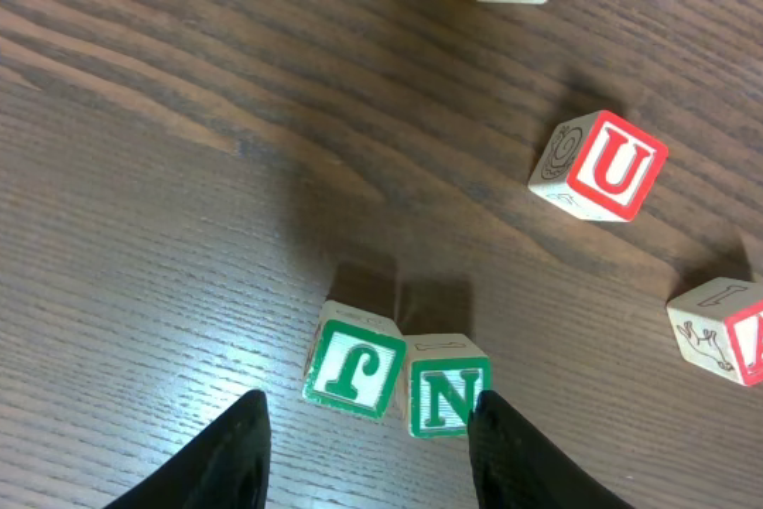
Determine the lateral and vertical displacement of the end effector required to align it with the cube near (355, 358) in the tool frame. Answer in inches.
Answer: 0.1 in left, 1.1 in down
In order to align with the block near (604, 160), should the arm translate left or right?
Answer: right
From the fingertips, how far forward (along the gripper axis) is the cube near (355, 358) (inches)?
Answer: 2.2 in
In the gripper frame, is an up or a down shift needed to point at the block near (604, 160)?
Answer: up
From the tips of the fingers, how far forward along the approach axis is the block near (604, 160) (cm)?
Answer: 8.8 cm
